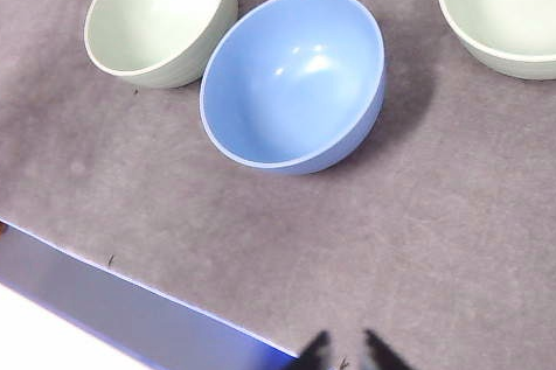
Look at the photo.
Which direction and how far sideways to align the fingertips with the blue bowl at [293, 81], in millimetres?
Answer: 41 millimetres to the left
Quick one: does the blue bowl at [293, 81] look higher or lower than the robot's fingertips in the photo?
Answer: higher
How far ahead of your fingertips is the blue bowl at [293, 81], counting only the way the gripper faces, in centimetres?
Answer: 31.5 centimetres
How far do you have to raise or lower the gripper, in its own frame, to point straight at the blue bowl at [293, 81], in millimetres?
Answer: 41 millimetres up
